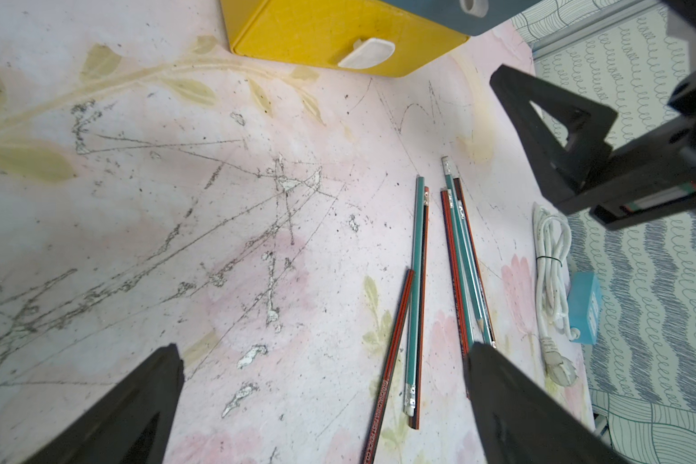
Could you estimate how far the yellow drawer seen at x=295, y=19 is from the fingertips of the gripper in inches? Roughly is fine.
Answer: Around 6 inches
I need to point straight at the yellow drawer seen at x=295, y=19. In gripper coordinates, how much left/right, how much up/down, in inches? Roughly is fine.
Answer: 1 inch to the left, 4 inches up
